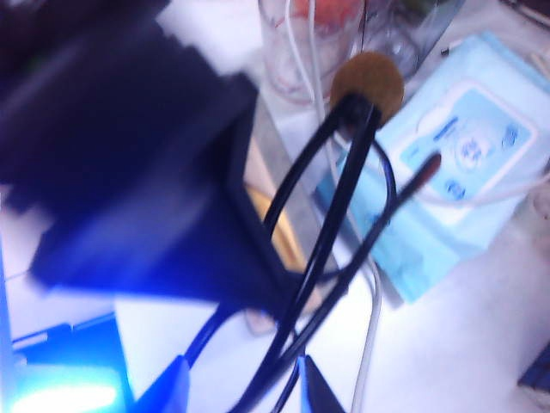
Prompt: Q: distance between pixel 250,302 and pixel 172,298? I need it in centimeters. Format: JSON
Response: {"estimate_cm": 2.8}

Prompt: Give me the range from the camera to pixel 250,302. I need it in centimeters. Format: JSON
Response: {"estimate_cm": 12.3}

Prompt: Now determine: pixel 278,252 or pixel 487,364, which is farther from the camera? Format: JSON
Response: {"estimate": "pixel 487,364"}

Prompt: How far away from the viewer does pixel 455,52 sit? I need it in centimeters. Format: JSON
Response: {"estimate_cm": 33.9}

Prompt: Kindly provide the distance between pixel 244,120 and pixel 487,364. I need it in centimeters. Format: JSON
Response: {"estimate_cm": 29.8}

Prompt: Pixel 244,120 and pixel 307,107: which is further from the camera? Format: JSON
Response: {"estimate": "pixel 307,107"}

